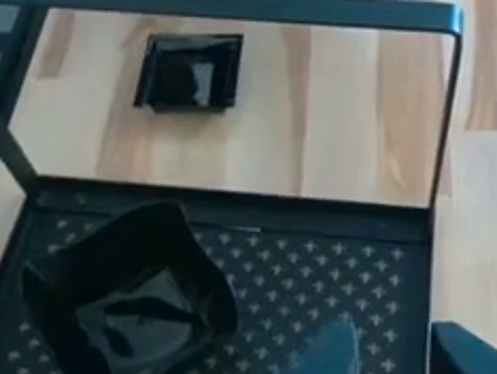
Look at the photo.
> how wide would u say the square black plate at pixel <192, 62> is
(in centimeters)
Maybe 6.4 centimeters.
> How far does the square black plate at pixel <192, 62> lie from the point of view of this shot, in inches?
Approximately 17.6 inches.
